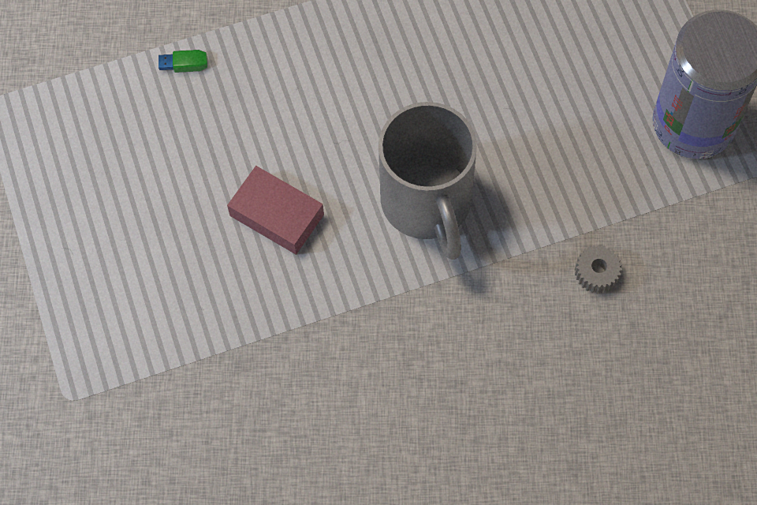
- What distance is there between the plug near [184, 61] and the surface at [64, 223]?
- They're about 163 mm apart.
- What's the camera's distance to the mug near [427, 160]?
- Around 1206 mm.
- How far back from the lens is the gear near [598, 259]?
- I'd estimate 1165 mm.
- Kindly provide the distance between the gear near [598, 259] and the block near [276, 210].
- The distance is about 247 mm.
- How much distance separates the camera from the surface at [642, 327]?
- Estimated at 1156 mm.
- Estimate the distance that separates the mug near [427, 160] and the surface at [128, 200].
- Roughly 236 mm in a straight line.
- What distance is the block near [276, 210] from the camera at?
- I'd say 1174 mm.
